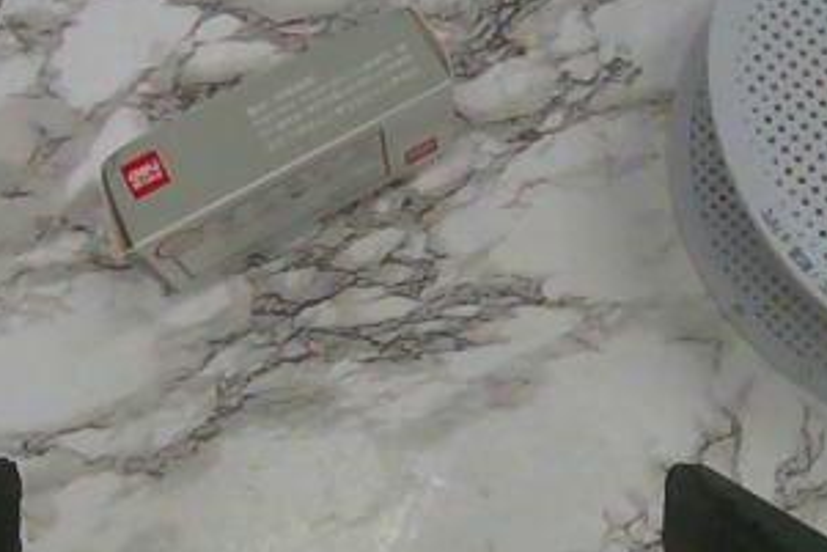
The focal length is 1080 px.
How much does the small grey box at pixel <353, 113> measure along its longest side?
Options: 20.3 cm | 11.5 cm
11.5 cm
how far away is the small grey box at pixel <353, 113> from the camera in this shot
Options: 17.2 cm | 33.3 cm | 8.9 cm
33.3 cm
